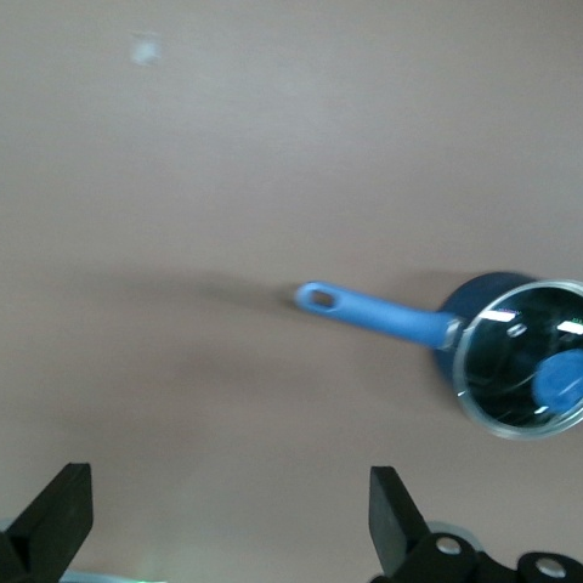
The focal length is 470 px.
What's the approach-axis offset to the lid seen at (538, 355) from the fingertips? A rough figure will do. 305 millimeters
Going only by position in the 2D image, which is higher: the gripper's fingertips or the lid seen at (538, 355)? the lid seen at (538, 355)
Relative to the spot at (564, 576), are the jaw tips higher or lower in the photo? higher
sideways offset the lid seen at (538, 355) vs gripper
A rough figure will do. 287 millimeters to the right
